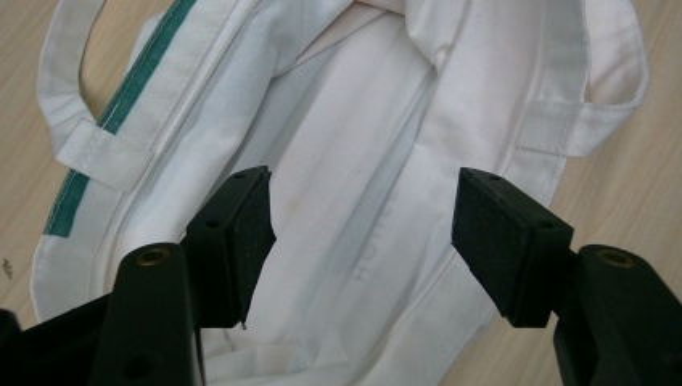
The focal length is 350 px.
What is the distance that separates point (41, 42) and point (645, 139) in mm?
440

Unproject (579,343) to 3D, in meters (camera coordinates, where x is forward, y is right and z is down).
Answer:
(0.065, 0.045, 0.028)

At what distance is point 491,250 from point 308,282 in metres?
0.14

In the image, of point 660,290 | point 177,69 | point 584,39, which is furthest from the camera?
point 177,69

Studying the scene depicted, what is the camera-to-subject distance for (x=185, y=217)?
0.19 meters

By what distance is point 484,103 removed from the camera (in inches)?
7.39

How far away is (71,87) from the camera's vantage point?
0.25 metres

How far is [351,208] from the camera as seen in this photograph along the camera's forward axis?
216 mm

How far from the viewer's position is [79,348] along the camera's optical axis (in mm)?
64

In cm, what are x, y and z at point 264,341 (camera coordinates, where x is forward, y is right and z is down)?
(20.5, -4.5, 8.8)

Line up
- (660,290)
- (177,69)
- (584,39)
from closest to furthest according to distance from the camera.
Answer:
(660,290) → (584,39) → (177,69)

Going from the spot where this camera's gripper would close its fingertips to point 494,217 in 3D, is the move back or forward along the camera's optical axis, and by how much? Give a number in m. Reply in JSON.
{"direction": "back", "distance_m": 0.023}

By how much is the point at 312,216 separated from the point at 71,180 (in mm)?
125

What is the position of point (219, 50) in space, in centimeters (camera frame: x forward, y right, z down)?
(18.4, -6.4, -7.5)

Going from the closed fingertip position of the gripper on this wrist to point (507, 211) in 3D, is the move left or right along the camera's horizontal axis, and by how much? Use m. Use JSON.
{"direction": "right", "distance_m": 0.030}

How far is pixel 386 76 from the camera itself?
0.23 m

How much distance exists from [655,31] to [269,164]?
25.7cm

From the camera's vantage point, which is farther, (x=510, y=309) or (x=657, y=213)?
(x=657, y=213)

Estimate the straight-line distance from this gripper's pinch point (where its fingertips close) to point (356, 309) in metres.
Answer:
0.08

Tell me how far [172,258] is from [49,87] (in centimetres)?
24.9

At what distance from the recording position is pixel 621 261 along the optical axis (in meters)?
0.07

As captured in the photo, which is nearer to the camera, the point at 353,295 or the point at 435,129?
the point at 353,295

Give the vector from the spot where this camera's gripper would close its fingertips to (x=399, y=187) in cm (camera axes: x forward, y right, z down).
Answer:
(7.9, 2.2, -0.5)

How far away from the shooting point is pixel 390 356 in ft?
0.55

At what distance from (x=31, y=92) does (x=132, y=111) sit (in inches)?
6.79

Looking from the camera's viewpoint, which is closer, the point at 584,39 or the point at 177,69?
the point at 584,39

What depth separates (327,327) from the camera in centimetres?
17.2
